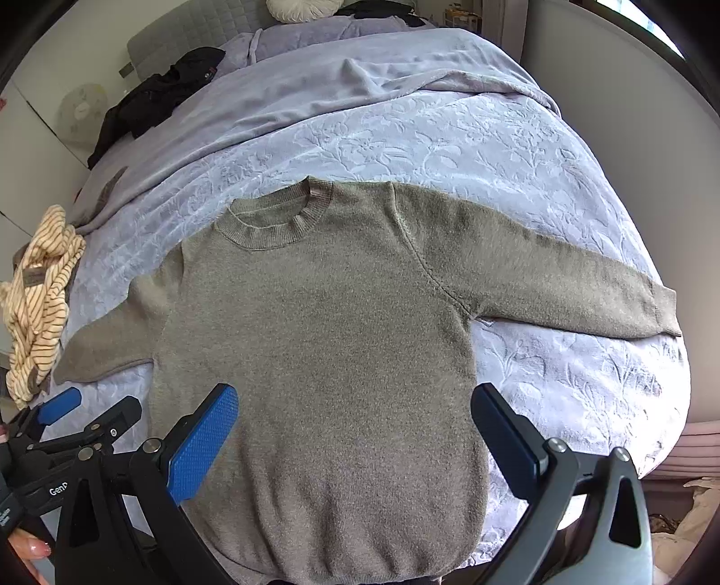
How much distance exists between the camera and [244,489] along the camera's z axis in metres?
0.221

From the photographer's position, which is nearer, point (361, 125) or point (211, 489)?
point (211, 489)

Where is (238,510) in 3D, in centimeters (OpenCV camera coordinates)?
(-12.2, 21.4, 21.6)

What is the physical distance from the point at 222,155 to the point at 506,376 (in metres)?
0.603

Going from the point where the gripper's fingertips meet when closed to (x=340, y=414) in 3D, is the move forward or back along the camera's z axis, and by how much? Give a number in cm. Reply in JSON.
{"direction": "forward", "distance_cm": 11.4}

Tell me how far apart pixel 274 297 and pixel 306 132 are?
287mm

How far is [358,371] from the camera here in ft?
0.860

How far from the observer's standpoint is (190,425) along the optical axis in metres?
0.078

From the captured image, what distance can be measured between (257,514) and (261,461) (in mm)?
62

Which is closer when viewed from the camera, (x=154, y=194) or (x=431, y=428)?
(x=431, y=428)

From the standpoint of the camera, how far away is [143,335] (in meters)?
0.332

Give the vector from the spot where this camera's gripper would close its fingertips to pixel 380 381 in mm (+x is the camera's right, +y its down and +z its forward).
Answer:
(24, 32, 125)

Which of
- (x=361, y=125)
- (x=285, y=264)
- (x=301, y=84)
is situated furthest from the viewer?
(x=301, y=84)

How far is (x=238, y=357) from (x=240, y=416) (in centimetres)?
6.9

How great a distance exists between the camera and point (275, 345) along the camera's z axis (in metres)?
0.290

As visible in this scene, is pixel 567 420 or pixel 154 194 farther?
pixel 154 194

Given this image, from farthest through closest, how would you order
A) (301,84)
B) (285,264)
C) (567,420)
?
(301,84)
(285,264)
(567,420)

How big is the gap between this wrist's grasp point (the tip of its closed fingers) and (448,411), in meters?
0.142

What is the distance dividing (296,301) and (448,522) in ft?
0.916

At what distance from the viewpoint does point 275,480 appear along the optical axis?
0.218 metres

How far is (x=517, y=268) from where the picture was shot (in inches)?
10.91

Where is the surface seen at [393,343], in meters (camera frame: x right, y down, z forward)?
(0.039, 0.034, 0.270)

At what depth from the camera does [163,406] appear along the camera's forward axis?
281mm

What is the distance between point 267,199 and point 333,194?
0.319 feet

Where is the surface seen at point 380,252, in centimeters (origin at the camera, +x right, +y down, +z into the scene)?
(3.0, -6.5, 31.3)

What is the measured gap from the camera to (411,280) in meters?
0.294

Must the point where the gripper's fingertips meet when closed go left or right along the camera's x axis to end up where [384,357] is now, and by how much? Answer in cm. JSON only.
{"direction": "right", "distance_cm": 2.9}
